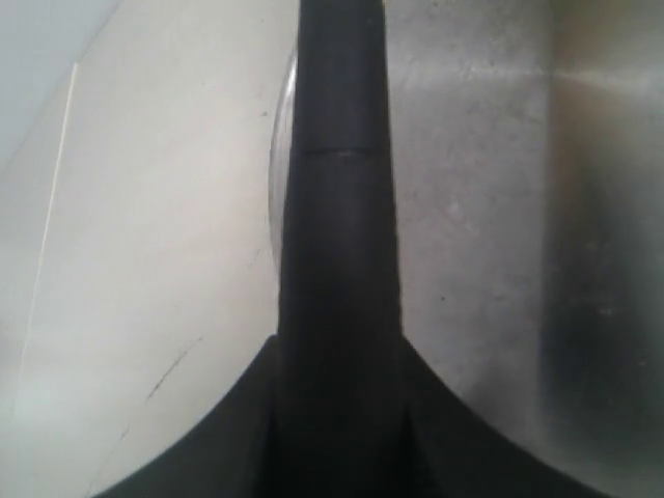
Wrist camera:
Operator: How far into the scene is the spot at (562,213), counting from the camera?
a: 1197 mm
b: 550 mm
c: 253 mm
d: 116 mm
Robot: d
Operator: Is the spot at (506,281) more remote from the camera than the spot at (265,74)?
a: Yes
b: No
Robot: b
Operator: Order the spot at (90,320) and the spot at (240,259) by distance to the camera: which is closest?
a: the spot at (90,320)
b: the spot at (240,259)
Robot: b
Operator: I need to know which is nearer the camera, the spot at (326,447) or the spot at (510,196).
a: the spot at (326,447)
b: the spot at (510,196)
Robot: a
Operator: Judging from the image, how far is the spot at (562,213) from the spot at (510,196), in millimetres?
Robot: 14 mm.
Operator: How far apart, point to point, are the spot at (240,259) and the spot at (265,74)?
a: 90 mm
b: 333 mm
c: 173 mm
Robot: a
